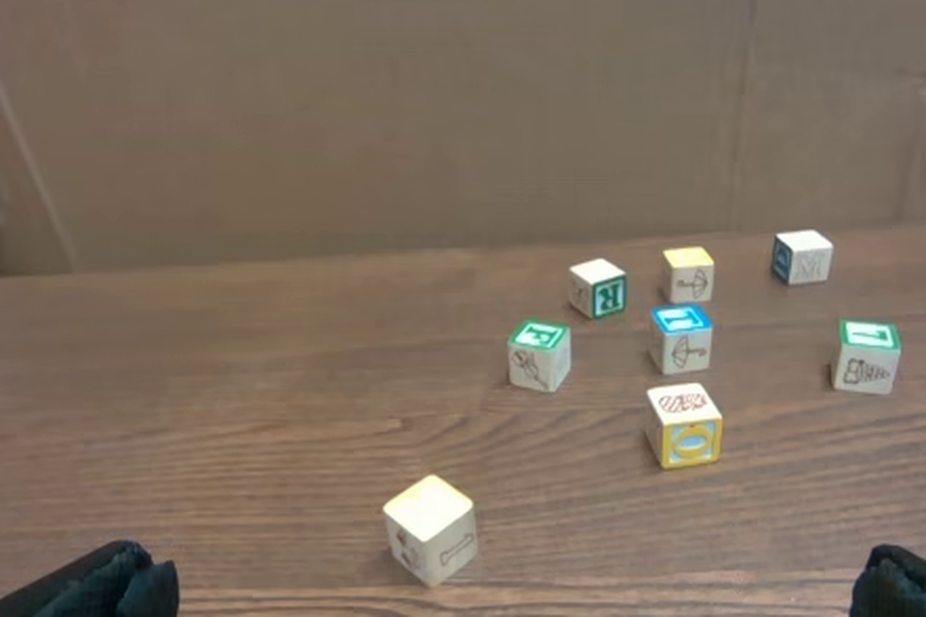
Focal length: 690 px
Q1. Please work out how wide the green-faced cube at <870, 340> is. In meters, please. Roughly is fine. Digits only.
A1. 0.03

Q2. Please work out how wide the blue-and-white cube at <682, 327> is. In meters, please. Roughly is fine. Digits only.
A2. 0.04

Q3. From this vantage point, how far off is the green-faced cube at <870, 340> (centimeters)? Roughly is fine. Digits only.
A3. 38

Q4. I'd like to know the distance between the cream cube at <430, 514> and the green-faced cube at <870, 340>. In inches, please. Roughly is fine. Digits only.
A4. 11

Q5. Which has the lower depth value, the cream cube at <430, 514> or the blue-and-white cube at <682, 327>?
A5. cream cube

